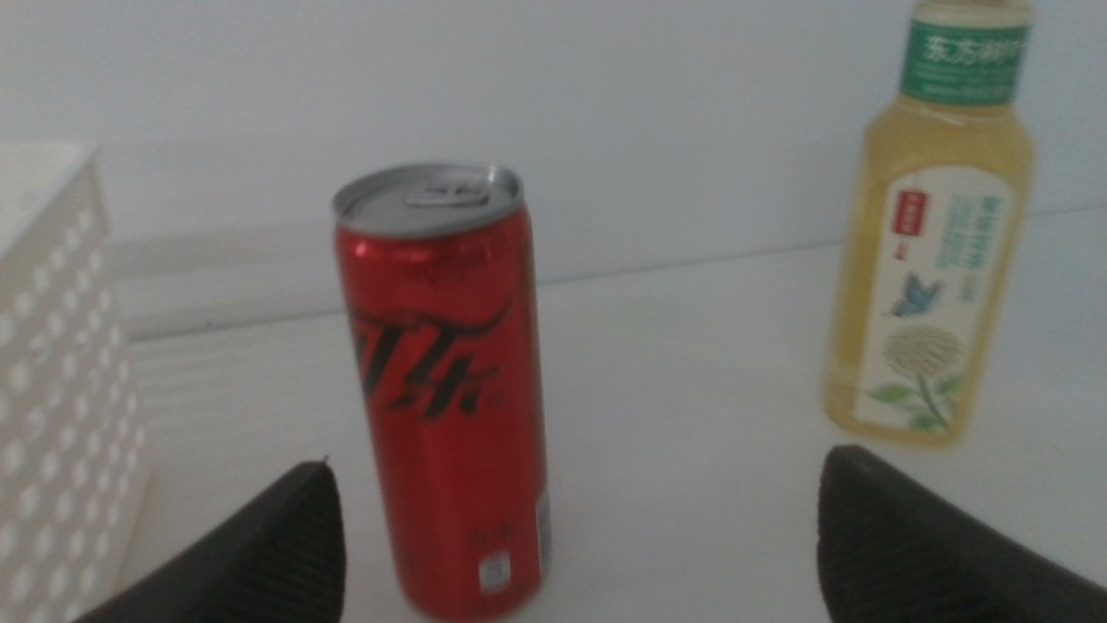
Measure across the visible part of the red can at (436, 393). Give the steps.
Real size ≈ 5.2 cm
Endpoints: (364, 399), (540, 386)
Size in the image = √((540 - 364)² + (399 - 386)²) = 176 px
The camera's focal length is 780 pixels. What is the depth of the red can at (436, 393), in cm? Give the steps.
Depth = focal length × real size / size in the image = 780 × 5.2 / 176 = 23.0 cm
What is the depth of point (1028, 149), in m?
0.293
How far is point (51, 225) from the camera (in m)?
0.249
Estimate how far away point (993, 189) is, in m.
0.287
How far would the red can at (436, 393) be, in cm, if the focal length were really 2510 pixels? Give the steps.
Depth = focal length × real size / size in the image = 2510 × 5.2 / 176 = 74.2 cm
